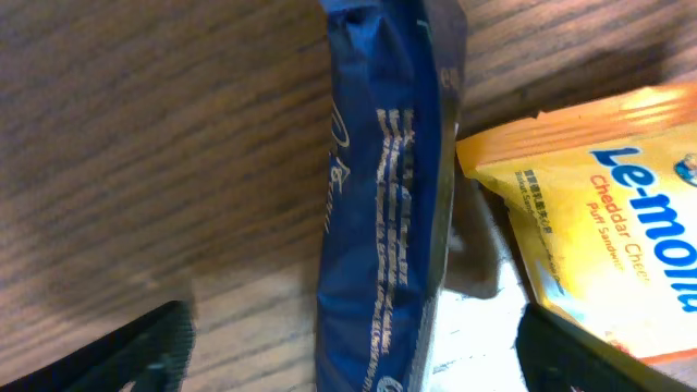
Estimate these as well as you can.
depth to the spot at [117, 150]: 9.0 cm
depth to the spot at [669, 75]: 8.9 cm
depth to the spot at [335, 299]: 8.9 cm
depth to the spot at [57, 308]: 10.3 cm
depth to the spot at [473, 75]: 8.8 cm
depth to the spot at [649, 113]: 7.4 cm
